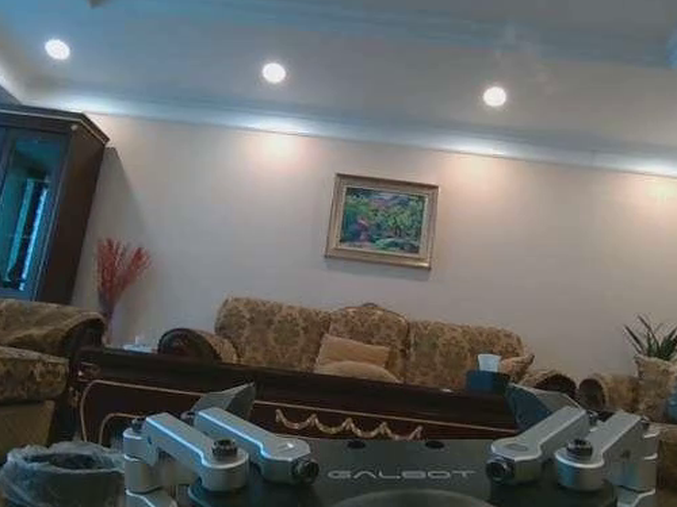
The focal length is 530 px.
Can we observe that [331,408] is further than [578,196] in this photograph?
No

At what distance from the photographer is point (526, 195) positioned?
4.04m

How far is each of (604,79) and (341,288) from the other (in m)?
2.24

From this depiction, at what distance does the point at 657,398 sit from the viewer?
7.609 ft

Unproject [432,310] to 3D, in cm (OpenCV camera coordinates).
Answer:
(68.5, 41.6, 383.6)

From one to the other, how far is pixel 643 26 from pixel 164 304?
11.663 ft

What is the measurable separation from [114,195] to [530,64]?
3.11 metres

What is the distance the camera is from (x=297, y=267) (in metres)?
3.94

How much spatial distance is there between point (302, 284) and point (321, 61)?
1557 mm

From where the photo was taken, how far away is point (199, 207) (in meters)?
4.07

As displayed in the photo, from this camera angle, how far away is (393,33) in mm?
3195

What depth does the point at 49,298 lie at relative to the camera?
3617 millimetres

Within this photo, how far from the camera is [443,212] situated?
402.2 centimetres

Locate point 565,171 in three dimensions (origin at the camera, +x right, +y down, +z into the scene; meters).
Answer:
(1.764, -0.642, 4.085)

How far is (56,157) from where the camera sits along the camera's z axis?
3.75 meters

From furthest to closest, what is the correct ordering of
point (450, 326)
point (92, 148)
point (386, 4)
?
1. point (92, 148)
2. point (450, 326)
3. point (386, 4)

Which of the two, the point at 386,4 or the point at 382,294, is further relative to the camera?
the point at 382,294

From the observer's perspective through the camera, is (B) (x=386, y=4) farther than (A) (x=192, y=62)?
No

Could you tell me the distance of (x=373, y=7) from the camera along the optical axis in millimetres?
3179

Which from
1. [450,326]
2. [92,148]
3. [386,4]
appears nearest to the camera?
[386,4]

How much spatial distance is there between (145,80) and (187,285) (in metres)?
1.63

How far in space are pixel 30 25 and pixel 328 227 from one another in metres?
2.41

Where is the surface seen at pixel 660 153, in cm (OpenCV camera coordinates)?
(252.5, -78.8, 408.7)
